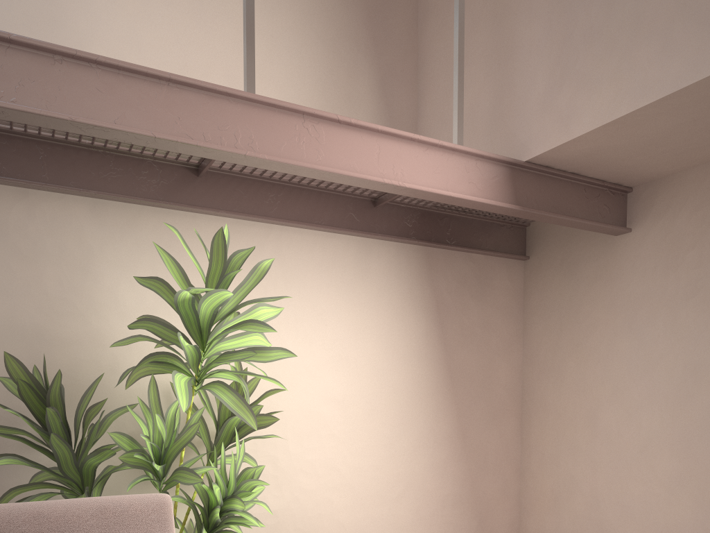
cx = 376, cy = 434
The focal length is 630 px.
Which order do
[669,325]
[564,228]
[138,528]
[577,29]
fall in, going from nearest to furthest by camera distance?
[138,528], [577,29], [669,325], [564,228]

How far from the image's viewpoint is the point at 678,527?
2.84 metres

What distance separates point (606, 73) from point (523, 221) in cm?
123

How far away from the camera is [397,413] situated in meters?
3.28

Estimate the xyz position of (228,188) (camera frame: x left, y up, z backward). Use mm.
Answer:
(651, 1082, -2766)

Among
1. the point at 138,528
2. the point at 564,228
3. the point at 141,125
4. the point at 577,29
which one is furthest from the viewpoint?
the point at 564,228

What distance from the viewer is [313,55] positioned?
3.05 meters

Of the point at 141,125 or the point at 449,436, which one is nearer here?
the point at 141,125

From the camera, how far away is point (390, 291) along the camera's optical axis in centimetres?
322

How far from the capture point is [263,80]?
293cm

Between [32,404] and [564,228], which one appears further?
[564,228]

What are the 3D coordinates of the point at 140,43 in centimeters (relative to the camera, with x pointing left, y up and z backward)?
(100, 166, -266)

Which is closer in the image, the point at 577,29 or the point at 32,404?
the point at 32,404

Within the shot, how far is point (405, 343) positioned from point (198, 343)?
1367 mm

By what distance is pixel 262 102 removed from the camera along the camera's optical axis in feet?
6.89

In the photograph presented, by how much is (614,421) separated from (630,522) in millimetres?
498

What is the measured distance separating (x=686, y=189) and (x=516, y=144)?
30.7 inches

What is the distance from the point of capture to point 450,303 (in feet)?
11.2

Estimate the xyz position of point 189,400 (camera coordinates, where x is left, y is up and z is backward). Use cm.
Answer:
(58, 11, -196)

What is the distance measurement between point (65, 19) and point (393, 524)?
2.64 meters

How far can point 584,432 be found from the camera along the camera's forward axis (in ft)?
10.8

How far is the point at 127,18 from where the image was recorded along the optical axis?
2632 millimetres

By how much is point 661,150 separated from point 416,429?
5.47 feet
